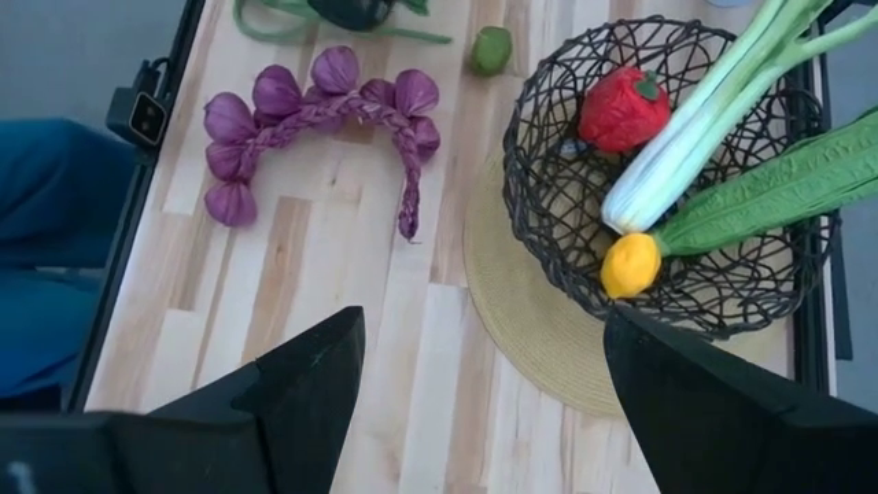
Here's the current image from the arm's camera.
Scanning upward from the bottom edge of the image, which of the yellow lemon or the red pepper near x=626, y=104 do you hit last?
A) the red pepper
B) the yellow lemon
A) the red pepper

To tow the basket near x=720, y=292 closer to the centre of the photo, which side of it should the rope be tied to, right or left?
A) right
B) left
B) left

